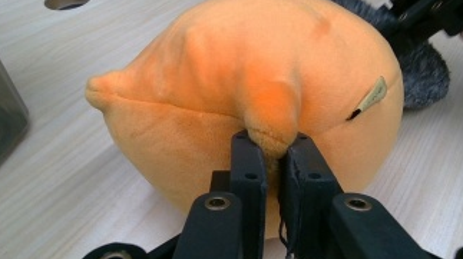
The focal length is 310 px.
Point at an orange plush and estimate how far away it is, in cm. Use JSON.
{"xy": [268, 63], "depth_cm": 9.7}
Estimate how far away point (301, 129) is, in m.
0.103
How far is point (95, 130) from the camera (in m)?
0.219
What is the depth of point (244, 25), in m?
0.106
